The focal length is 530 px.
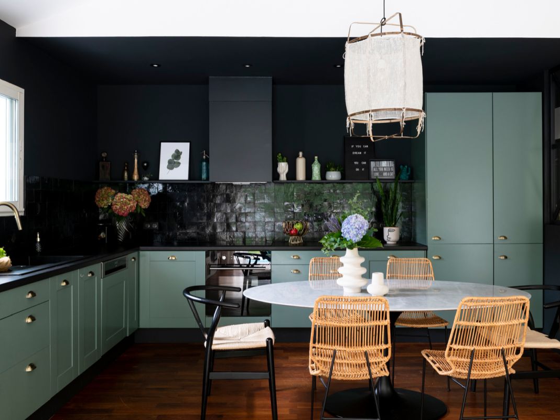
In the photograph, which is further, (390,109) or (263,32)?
(263,32)

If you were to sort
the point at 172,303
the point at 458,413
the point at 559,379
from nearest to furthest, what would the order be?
the point at 458,413, the point at 559,379, the point at 172,303

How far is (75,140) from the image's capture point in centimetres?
511

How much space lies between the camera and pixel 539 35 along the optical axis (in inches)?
163

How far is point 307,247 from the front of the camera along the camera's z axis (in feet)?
16.4

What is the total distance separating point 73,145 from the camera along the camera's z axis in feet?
16.5

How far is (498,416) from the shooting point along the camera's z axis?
112 inches

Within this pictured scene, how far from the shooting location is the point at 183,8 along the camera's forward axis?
161 inches

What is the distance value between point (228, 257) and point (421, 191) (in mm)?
2015

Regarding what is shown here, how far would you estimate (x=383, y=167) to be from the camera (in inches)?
220

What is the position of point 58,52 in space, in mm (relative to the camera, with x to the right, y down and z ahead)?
(-1852, -1320, 4466)

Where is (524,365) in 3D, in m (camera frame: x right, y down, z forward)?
(2.05, 1.30, 4.41)

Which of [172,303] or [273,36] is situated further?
[172,303]

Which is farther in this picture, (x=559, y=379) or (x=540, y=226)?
(x=540, y=226)

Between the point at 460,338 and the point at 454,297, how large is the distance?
0.36 metres

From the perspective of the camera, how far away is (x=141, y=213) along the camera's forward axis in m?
5.43

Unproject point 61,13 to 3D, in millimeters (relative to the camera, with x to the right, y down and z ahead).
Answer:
(-1662, -1494, 4056)

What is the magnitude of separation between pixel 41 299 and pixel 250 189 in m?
2.90

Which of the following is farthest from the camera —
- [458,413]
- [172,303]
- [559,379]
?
[172,303]

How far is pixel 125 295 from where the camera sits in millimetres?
4652

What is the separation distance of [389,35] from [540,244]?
10.5 ft

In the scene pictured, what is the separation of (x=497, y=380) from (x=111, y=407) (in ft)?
9.15

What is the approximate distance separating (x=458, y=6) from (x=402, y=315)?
2434mm
